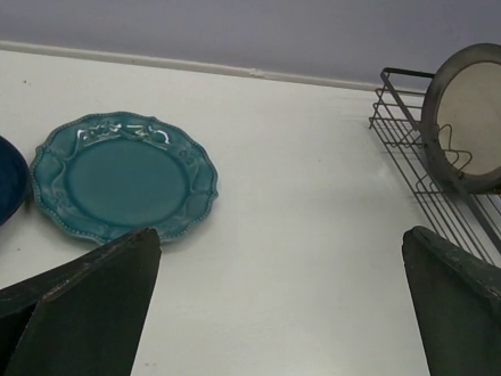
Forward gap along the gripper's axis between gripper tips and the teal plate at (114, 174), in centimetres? Approximately 25.5 centimetres.
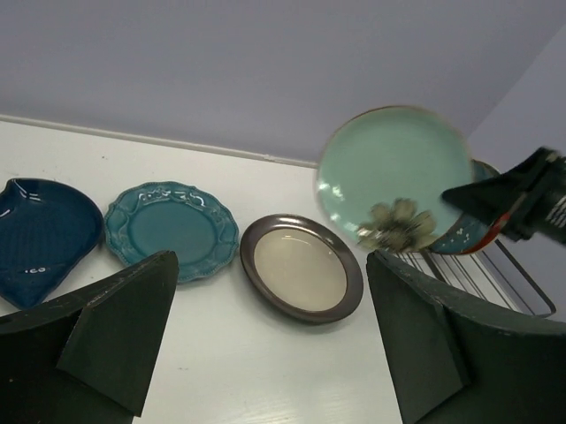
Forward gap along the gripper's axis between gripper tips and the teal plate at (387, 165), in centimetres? Approximately 26.5 centimetres.
